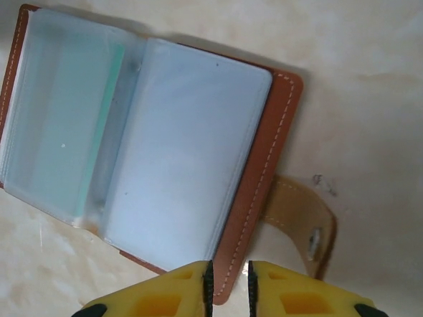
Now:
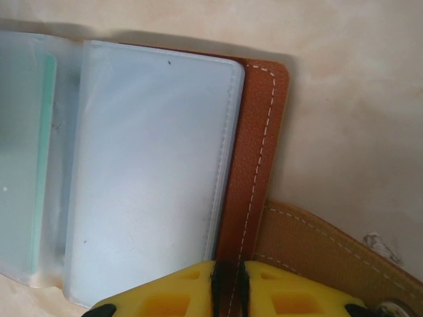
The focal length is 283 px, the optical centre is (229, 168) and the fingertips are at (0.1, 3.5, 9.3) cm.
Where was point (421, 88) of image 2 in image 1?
[358, 75]
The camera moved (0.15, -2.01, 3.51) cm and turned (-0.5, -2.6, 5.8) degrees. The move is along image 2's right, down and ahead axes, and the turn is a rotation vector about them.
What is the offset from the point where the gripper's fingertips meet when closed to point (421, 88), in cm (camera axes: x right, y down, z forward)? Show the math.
Match in image 1: (358, 75)
Lens distortion: small
With the camera's turn undone = (358, 75) rotated by (0.5, 2.6, -5.8) degrees = (364, 57)
Disparity in x = 364 - 421 = -57 px
Pixels from centre = 364 - 229 = 135 px
Depth = (focal length * move right - pixels from centre * move ahead) / disparity = (283 * 0.15 - 135 * 3.51) / (-57) = (42.45 - 473.85) / (-57) = -431.4 / (-57) = 7.6 cm
Right of the camera = (x - centre x) * depth / focal length = (421 - 229) * 7.6 / 283 = 5.2 cm
Down from the camera = (y - centre y) * depth / focal length = (88 - 168) * 7.6 / 283 = -2.1 cm
Offset = (right, down, depth) - fingertips = (5.2, -2.1, 7.6) - (0.1, 3.5, 9.3) = (5.1, -5.6, -1.7) cm
Between the fingers? no
